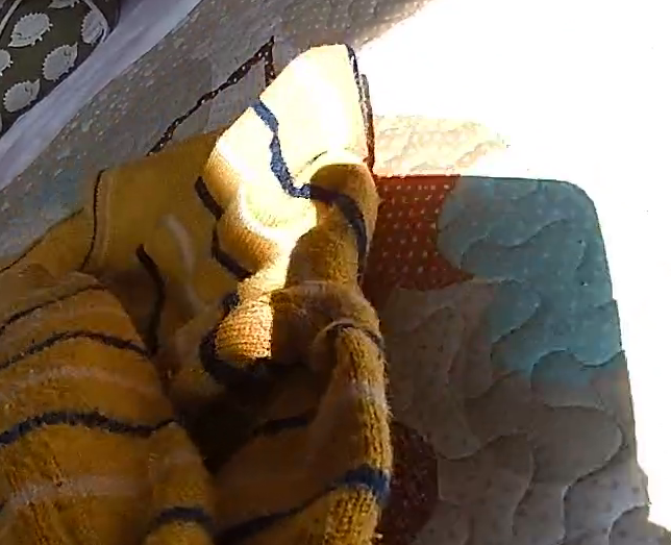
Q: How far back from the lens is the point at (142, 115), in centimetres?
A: 38.9
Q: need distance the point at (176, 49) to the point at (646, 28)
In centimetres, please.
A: 32.6
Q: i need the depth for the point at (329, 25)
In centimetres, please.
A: 30.7
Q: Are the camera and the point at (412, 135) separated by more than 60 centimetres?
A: no
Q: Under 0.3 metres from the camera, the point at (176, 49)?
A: no
